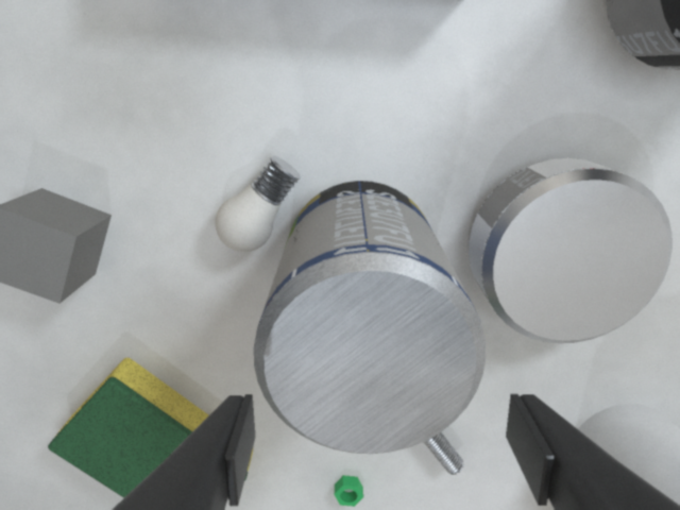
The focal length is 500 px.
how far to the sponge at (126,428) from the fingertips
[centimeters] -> 18.8
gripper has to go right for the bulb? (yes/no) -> No.
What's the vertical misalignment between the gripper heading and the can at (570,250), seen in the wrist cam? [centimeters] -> up: 1.8
